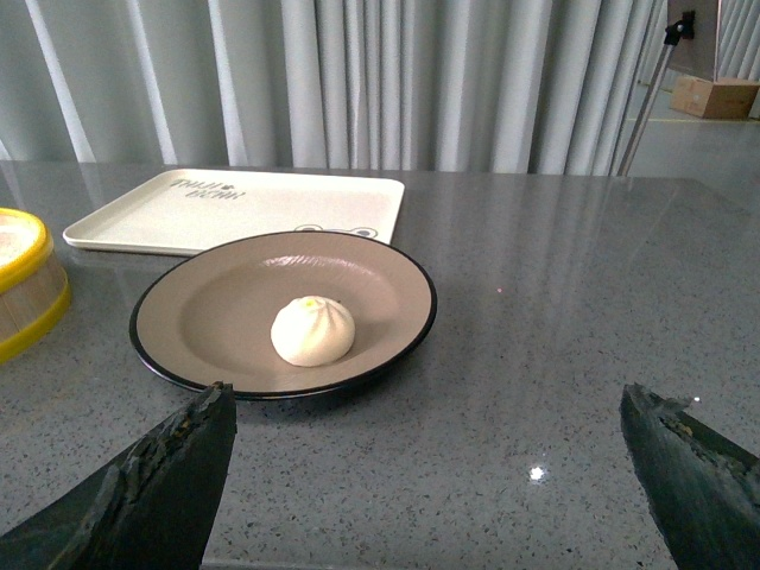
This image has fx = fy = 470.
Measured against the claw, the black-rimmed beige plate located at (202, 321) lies left.
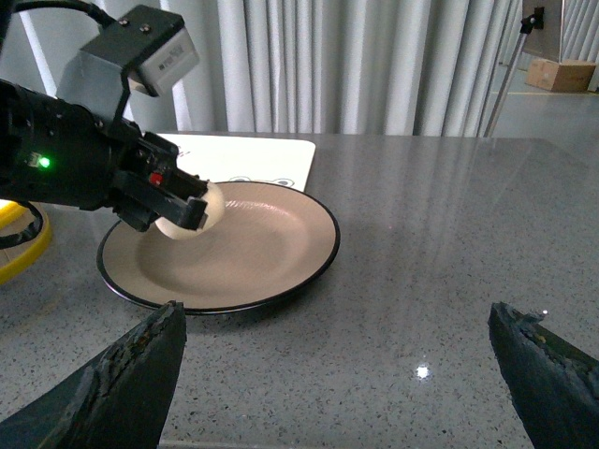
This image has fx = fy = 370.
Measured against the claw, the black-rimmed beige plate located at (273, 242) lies left.
